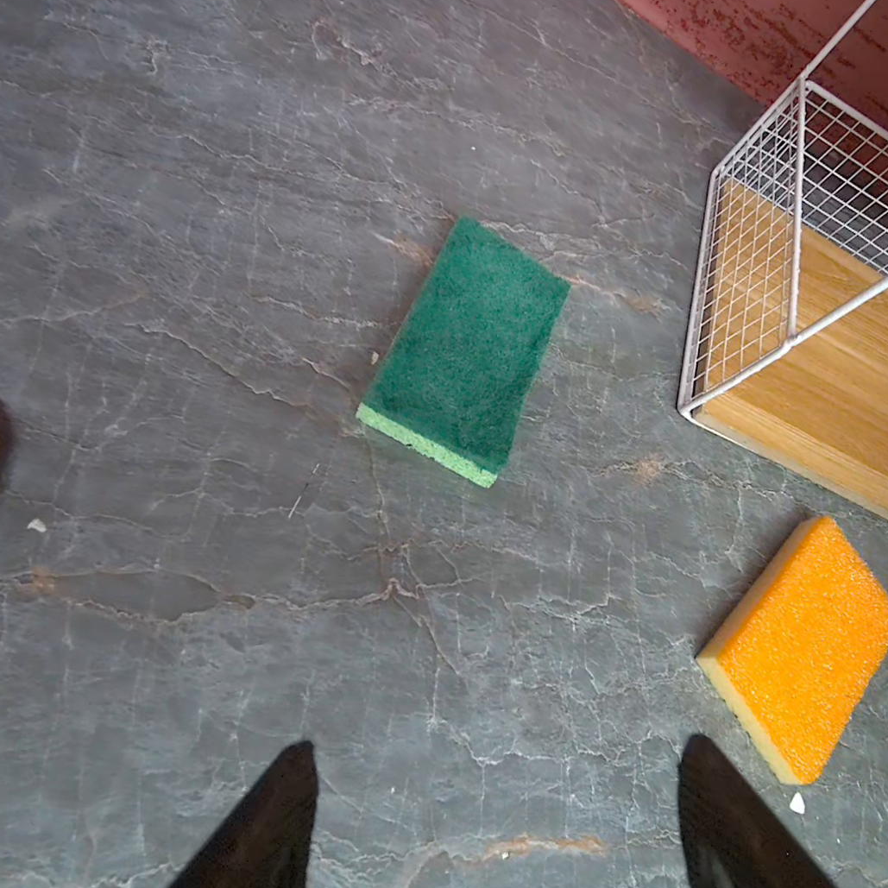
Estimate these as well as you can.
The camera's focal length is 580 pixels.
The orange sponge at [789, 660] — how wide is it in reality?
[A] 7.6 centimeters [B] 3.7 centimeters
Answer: [A] 7.6 centimeters
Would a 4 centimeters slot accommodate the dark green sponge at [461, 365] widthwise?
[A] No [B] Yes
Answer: [A] No
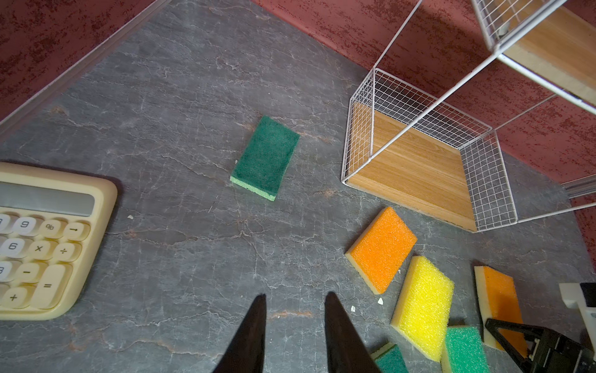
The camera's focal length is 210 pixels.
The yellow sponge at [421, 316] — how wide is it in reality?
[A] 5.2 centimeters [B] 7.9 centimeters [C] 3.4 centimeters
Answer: [B] 7.9 centimeters
